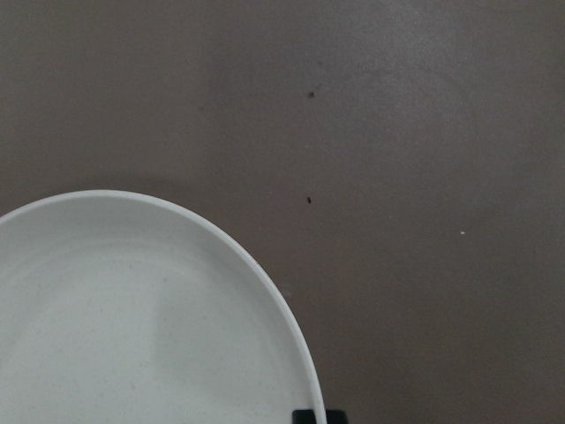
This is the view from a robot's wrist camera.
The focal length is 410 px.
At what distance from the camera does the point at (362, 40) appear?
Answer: 19.6 centimetres
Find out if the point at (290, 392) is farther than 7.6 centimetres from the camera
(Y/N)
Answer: Y
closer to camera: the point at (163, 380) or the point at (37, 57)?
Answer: the point at (163, 380)
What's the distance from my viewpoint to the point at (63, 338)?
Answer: 18.9 centimetres
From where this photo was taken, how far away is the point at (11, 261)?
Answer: 18.4 centimetres
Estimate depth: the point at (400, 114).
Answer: 18.8 centimetres
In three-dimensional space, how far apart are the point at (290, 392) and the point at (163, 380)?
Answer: 5.7 centimetres
